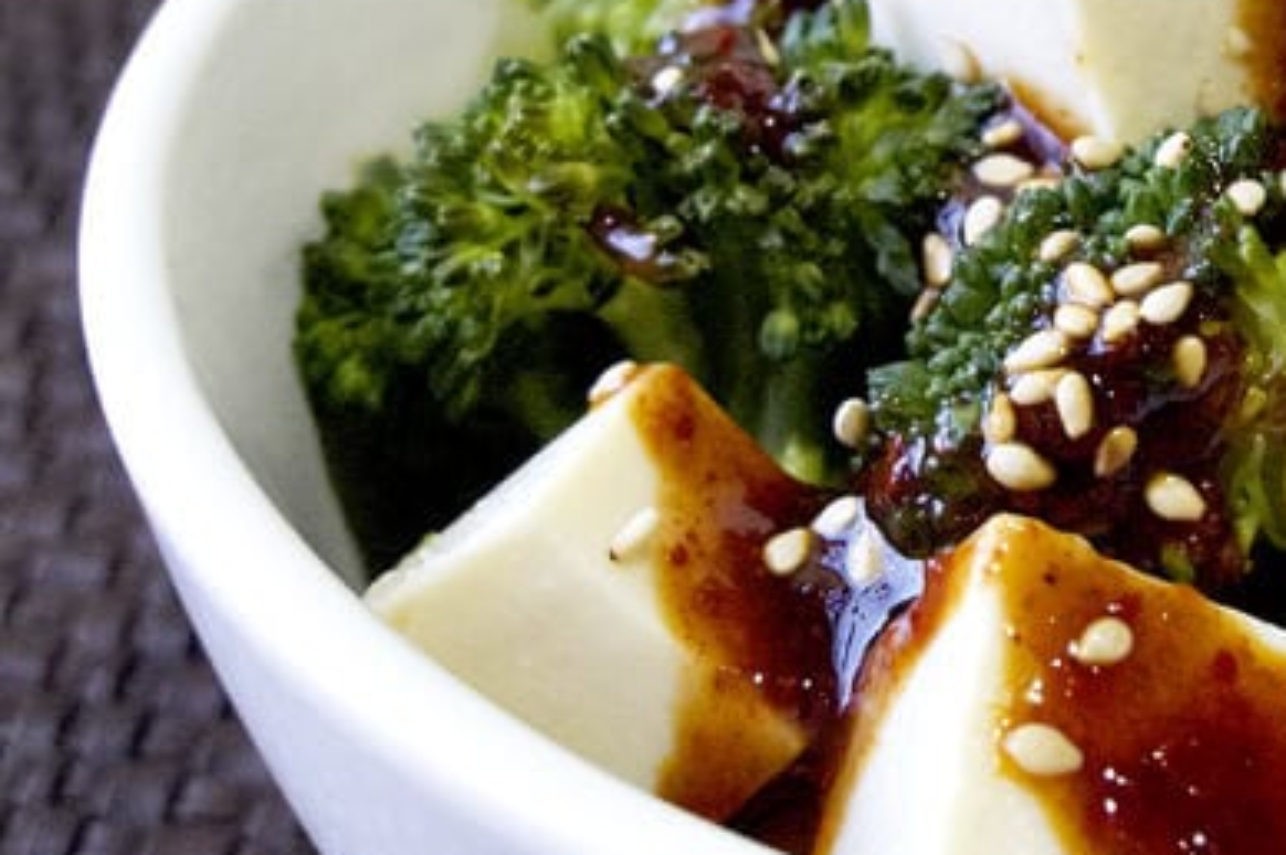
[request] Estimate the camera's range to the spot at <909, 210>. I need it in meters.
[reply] Roughly 0.250 m.
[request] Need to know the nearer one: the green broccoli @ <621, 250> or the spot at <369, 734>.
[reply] The spot at <369, 734>.
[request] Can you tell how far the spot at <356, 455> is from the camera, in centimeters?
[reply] Roughly 25.2 cm.
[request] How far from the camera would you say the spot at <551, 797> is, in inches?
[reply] Roughly 7.9 in.
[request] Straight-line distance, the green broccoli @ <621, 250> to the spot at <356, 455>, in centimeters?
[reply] Roughly 2.1 cm.
